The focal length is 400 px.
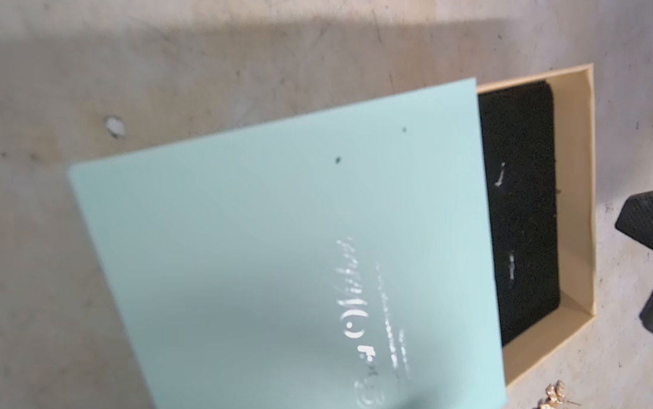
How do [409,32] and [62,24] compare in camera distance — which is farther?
[409,32]

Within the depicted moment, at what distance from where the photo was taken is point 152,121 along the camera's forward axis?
96mm

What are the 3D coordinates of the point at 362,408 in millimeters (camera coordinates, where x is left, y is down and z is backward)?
(-8, 43, -86)

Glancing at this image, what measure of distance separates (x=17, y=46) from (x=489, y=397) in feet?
0.451

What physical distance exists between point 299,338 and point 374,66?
0.085 m

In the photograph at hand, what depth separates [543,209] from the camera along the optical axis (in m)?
0.143

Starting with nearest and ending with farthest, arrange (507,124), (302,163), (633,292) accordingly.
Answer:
(302,163)
(507,124)
(633,292)

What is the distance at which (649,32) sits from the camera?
0.227 metres

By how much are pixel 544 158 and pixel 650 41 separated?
15.3 centimetres

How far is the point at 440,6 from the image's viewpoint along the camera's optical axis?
0.466ft

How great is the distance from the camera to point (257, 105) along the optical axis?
10.9cm

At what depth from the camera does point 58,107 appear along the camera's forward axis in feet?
0.284

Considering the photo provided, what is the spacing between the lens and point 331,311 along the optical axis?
0.272 ft

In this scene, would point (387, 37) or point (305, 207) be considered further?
point (387, 37)

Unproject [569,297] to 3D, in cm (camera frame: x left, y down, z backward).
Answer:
(-9.6, 3.4, -15.3)

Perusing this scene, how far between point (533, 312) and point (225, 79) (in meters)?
0.130

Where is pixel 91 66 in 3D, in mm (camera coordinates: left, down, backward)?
(50, -27, -89)

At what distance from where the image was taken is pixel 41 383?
85 mm

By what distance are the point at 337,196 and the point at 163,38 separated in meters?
0.054

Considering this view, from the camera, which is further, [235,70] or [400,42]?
[400,42]

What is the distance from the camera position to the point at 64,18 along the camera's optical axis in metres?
0.087

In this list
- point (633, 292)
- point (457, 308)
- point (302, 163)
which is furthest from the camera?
point (633, 292)

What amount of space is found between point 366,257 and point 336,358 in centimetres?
2.1
